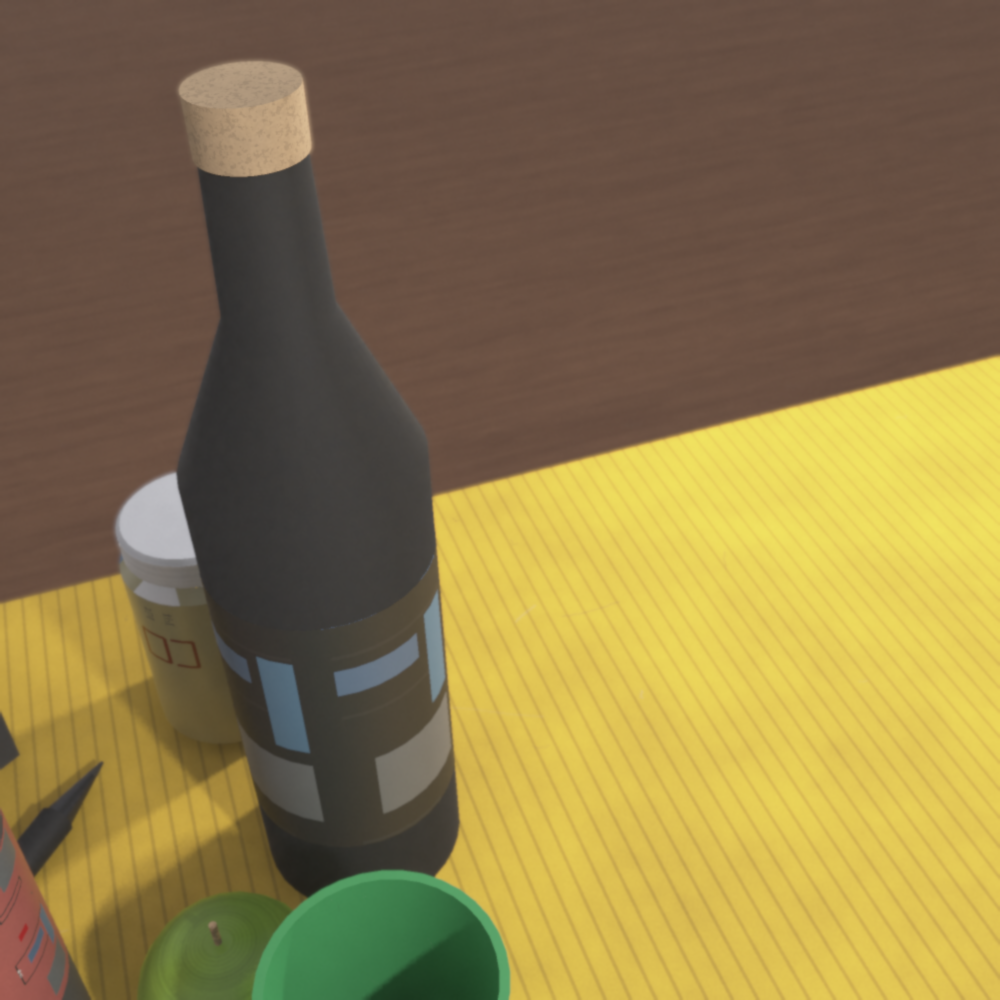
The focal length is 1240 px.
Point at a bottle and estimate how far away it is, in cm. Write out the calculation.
Position in the image: (311, 515)
Edges: (178, 489), (429, 464)
Apparent span = √((429 - 178)² + (489 - 464)²) = 252 px
Physical span ≈ 7.3 cm
Distance = focal length × physical span / apparent span = 1240 × 7.3 / 252 = 35.9 cm
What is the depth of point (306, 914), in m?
0.360
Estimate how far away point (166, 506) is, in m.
0.483
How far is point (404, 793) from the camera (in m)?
0.432
